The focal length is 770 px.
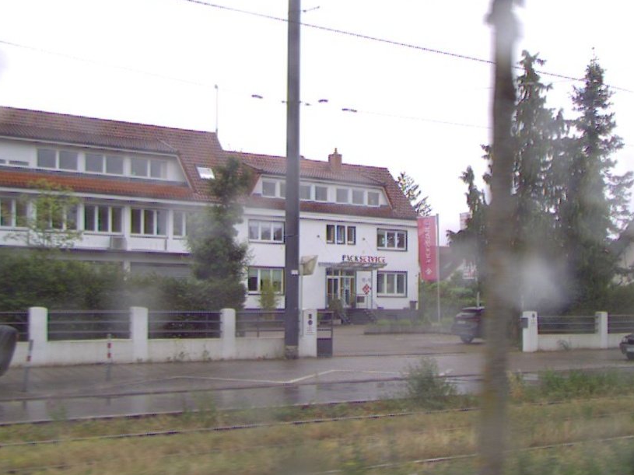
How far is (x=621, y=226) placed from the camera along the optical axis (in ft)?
104

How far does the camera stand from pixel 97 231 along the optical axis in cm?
4461

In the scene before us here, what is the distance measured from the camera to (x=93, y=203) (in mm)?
44774

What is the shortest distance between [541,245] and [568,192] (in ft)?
11.4

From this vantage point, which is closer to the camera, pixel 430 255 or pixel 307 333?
pixel 307 333

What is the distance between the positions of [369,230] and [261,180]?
349 inches

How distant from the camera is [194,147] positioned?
50962 mm

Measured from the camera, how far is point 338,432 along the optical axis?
338 inches

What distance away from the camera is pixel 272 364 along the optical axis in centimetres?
1891

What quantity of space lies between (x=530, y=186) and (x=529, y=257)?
3616 millimetres

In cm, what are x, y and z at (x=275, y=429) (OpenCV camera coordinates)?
(-51, 229, 932)

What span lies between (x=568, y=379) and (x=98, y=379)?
9.43 meters

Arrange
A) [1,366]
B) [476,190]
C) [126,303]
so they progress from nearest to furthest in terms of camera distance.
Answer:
[1,366], [126,303], [476,190]

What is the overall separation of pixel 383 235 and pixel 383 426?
1804 inches

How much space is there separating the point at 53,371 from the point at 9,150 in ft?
90.1

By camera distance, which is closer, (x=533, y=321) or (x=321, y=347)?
(x=321, y=347)

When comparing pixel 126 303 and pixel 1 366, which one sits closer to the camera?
pixel 1 366

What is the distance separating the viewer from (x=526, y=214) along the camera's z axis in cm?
2904

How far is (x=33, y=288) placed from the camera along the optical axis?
750 inches

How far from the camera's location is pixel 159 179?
46.7m

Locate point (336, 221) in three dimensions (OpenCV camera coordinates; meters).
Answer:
(1.32, -0.97, 53.15)

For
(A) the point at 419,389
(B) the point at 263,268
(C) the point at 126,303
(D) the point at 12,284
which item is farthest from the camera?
(B) the point at 263,268

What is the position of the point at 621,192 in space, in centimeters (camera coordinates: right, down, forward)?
(1316, -183, 3337)
